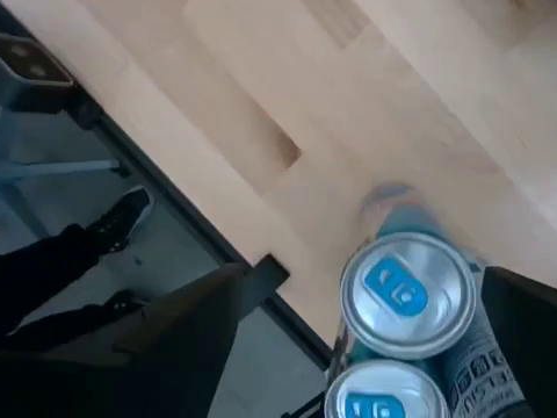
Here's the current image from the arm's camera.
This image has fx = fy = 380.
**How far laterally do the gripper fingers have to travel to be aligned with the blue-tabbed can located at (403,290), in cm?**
1.8 centimeters right.

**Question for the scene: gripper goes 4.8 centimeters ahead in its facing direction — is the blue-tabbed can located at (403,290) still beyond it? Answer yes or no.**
No.

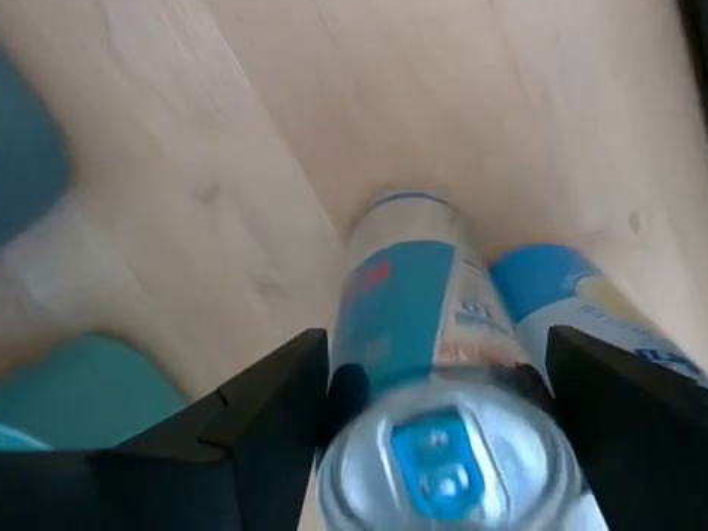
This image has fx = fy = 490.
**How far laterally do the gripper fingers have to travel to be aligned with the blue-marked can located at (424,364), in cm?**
0.4 centimeters left.

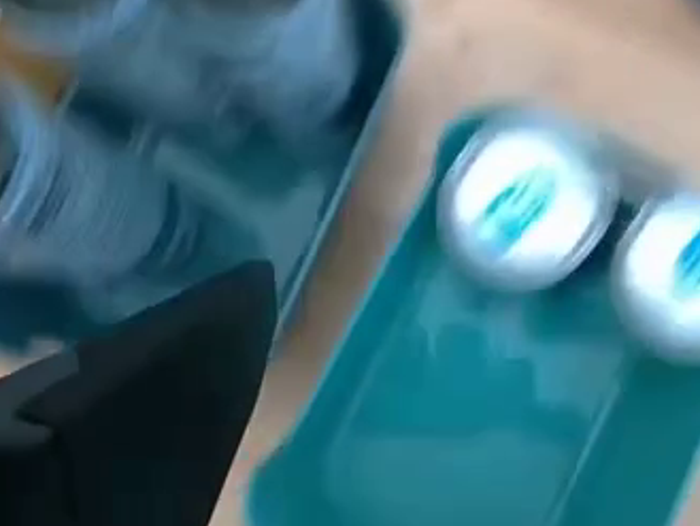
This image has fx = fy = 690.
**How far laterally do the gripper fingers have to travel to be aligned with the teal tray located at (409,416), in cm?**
3.3 centimeters left.

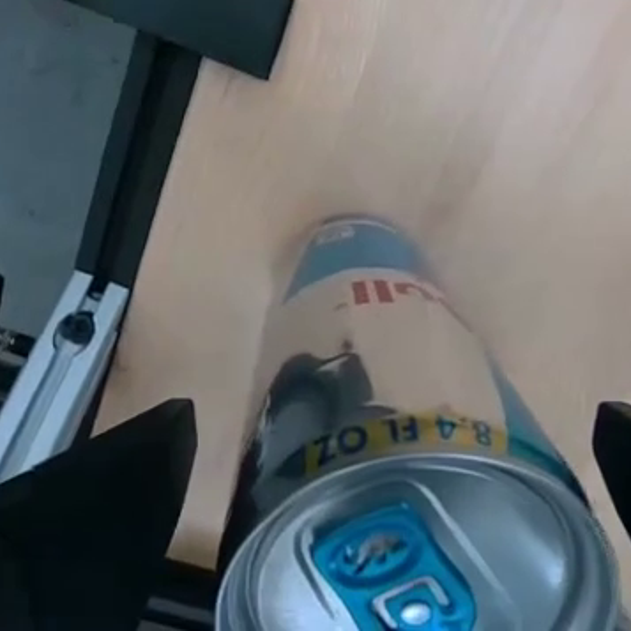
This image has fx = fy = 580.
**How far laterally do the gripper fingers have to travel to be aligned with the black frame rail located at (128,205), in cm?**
7.8 centimeters left.

